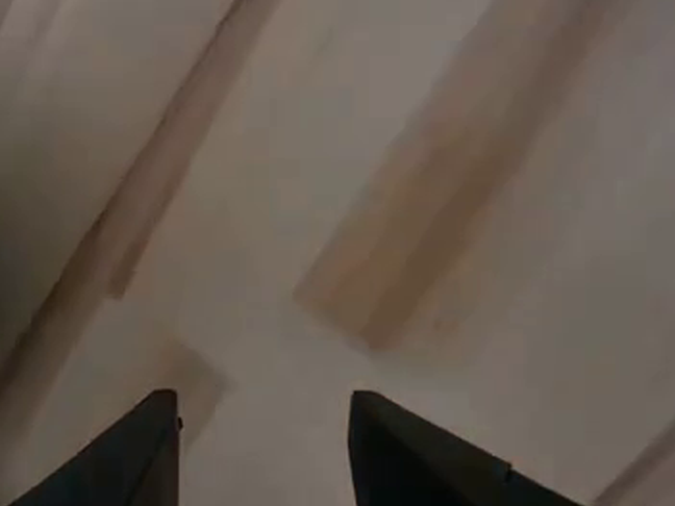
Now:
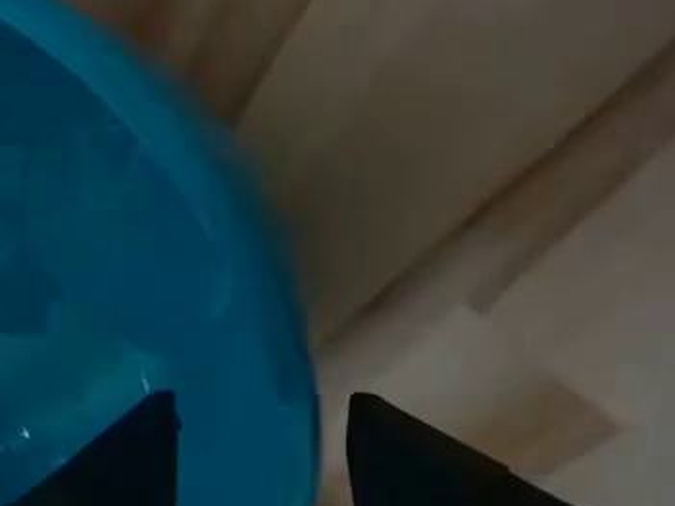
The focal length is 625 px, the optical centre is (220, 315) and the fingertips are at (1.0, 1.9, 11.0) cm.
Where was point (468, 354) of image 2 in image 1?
[116, 337]
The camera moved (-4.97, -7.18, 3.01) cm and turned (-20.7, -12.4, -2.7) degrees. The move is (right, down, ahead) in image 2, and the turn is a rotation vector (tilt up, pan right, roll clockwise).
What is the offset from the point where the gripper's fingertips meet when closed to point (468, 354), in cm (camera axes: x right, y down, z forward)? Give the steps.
In image 1: (116, 337)
Lens distortion: small
Corrected for the turn = (116, 337) rotated by (20.7, 12.4, 2.7) degrees = (256, 102)
Shift in y = 102 - 354 = -252 px
Pixels from centre = 102 - 315 = -213 px
Depth = (focal length · move down - pixels from centre · move ahead) / shift = (625 · (-7.18) - (-213) · 3.01) / (-252) = (-4487.5 - (-641.13)) / (-252) = -3846.37 / (-252) = 15.3 cm
Right of the camera = (x - centre x) · depth / focal length = (468 - 220) · 15.3 / 625 = 6.1 cm
Down from the camera = (y - centre y) · depth / focal length = (354 - 315) · 15.3 / 625 = 1.0 cm
From the fingertips = (right, down, depth) - fingertips = (6.1, 1.0, 15.3) - (1.0, 1.9, 11.0) = (5.1, -0.9, 4.3) cm
Between the fingers? no
